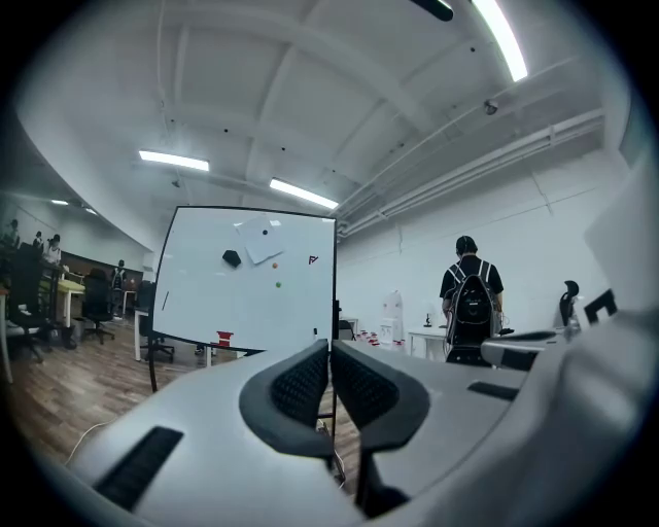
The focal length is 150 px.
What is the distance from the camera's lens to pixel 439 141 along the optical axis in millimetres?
1921

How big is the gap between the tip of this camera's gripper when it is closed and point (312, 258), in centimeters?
92.8

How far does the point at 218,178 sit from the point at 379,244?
13.233 ft

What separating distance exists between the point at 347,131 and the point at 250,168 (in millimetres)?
2135

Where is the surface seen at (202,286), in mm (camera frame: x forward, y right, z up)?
(817, -797, -146)

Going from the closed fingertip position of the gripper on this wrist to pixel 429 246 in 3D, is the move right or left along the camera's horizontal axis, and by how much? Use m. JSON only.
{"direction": "right", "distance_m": 1.844}

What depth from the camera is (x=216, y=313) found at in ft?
2.638

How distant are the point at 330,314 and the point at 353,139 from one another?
9.742 feet

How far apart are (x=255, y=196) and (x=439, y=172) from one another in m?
4.108

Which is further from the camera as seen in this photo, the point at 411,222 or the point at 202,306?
the point at 411,222

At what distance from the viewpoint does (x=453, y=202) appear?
88.94 inches

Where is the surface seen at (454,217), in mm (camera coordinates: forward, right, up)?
(2226, 2190, 802)

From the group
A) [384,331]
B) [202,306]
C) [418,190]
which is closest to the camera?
[202,306]

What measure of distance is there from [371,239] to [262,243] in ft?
10.871

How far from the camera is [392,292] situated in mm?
2875

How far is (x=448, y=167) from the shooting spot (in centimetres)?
215.1

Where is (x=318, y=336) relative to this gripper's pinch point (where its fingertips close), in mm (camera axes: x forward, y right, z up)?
(800, -72, -397)

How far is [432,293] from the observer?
235.8 cm

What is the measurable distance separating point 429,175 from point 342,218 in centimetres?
231.4

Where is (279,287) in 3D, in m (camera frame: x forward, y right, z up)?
(0.932, -0.306, -0.150)

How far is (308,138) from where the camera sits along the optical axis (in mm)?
2348

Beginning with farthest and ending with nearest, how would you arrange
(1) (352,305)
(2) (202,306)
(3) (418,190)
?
(1) (352,305)
(3) (418,190)
(2) (202,306)

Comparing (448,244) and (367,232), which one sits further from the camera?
(367,232)

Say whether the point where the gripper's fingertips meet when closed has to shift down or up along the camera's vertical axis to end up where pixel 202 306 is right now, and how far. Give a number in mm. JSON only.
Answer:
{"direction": "down", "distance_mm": 211}

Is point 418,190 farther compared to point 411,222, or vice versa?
point 411,222

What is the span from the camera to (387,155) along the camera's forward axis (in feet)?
8.677

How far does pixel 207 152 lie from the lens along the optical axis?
7.580 feet
